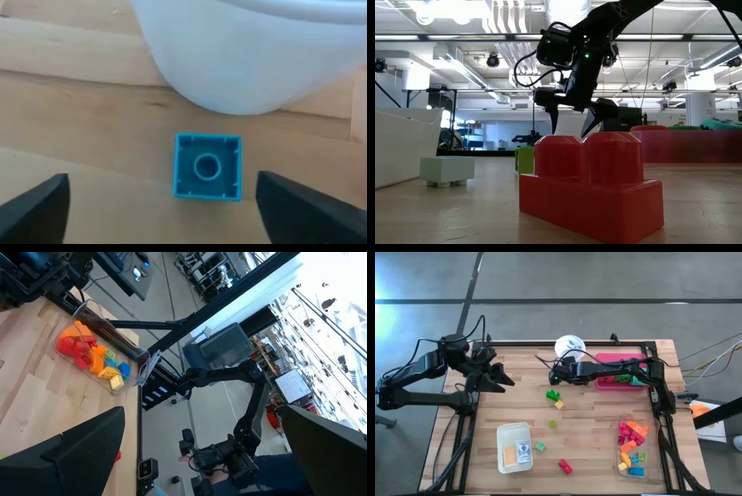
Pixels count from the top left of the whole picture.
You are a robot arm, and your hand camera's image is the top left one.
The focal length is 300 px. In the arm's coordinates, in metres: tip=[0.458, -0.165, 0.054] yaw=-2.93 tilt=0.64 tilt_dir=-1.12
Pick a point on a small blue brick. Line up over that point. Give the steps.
Small blue brick: at (207, 167)
Where the gripper would land: (178, 197)
Error right in the picture ≈ 0.015 m
Error up in the picture ≈ 0.015 m
Picture right, in the arm's axes = (cos(yaw), sin(yaw)) = (cos(-2.93), sin(-2.93)) = (-0.978, -0.210)
Picture up, in the arm's axes = (-sin(yaw), cos(yaw)) = (0.210, -0.978)
Move = error right × picture right + error up × picture up = 0.015 × (-0.978, -0.210) + 0.015 × (0.210, -0.978) = (-0.012, -0.018) m
Goal = tip + move = (0.458, -0.165) + (-0.012, -0.018) = (0.446, -0.183) m
Length of the move = √((-0.012)² + (-0.018)²) = 0.022 m
Lined up to begin with (within 0.02 m)? 0.022 ≥ 0.02, so no
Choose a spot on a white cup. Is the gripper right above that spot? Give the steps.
White cup: at (272, 30)
Where the gripper would land: (178, 197)
Error right in the picture ≈ 0.029 m
Error up in the picture ≈ 0.036 m
Picture right, in the arm's axes = (cos(yaw), sin(yaw)) = (cos(-2.93), sin(-2.93)) = (-0.978, -0.210)
Picture up, in the arm's axes = (-sin(yaw), cos(yaw)) = (0.210, -0.978)
Move = error right × picture right + error up × picture up = 0.029 × (-0.978, -0.210) + 0.036 × (0.210, -0.978) = (-0.021, -0.041) m
Goal = tip + move = (0.458, -0.165) + (-0.021, -0.041) = (0.437, -0.206) m
Length of the move = √((-0.021)² + (-0.041)²) = 0.046 m
Lined up (within 0.02 m)? 0.046 ≥ 0.02, so no
